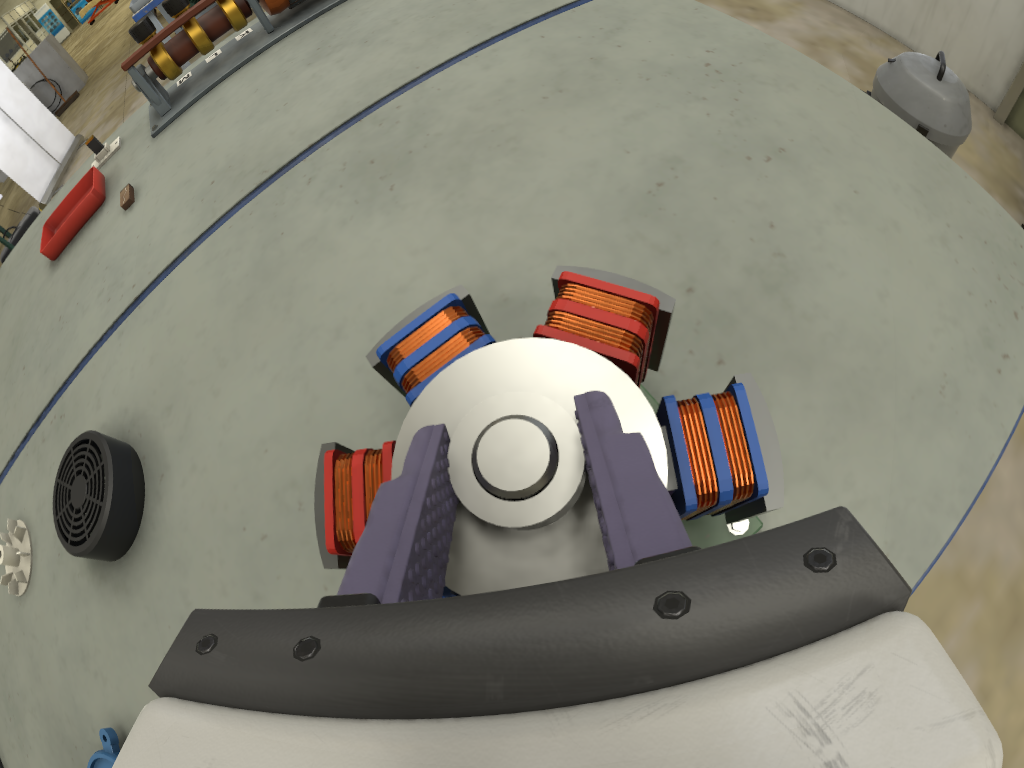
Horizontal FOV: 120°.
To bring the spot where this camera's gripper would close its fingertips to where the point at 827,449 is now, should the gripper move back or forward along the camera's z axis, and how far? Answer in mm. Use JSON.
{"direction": "forward", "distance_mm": 106}

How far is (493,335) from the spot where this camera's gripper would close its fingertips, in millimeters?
183

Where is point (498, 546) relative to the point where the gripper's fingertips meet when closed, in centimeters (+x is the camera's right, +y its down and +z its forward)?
(-0.5, 3.5, -0.4)

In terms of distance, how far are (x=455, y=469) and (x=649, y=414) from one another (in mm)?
64

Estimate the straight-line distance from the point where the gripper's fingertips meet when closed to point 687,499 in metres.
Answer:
0.06

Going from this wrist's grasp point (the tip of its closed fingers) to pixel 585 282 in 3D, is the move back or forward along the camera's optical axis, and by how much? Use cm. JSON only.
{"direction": "forward", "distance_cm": 4.1}

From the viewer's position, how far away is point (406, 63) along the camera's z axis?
1.584ft

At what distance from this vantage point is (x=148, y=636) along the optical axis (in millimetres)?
292

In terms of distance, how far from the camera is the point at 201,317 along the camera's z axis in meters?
0.40

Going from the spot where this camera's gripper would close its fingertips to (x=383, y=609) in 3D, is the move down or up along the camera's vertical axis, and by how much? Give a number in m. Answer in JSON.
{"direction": "down", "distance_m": 0.016}

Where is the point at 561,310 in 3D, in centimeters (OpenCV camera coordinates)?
(2.0, -2.9, 19.1)

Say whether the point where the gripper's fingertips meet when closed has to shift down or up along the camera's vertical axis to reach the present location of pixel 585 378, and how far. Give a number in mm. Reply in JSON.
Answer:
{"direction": "up", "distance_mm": 18}

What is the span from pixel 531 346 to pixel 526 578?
78 mm

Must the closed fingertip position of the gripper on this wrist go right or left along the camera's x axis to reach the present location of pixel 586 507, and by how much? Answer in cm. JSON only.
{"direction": "right", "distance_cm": 2.2}

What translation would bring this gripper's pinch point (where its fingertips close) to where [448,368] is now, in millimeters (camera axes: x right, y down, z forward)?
(-24, -22, 20)

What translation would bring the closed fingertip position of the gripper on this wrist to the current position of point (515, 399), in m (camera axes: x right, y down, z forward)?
(0.000, -0.012, -0.007)

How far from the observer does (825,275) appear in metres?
0.30

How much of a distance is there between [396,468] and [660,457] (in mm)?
88

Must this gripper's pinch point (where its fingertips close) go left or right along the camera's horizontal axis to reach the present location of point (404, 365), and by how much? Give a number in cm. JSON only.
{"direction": "left", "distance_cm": 4.5}

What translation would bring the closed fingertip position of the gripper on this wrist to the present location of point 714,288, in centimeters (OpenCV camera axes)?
(13.7, -8.2, 15.8)
